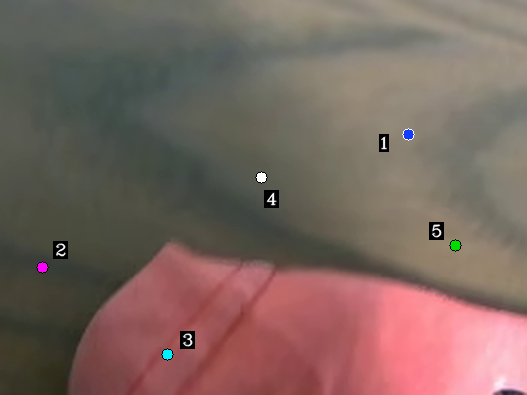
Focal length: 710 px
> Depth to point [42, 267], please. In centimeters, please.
13.2 cm.
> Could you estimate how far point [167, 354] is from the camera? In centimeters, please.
12.4 cm.
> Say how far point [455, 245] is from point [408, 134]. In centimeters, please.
3.0 cm.
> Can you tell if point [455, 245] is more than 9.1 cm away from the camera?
Yes.
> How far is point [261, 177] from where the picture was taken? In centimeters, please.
16.1 cm.
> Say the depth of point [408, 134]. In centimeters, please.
18.4 cm.
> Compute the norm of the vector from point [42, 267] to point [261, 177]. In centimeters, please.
5.3 cm.
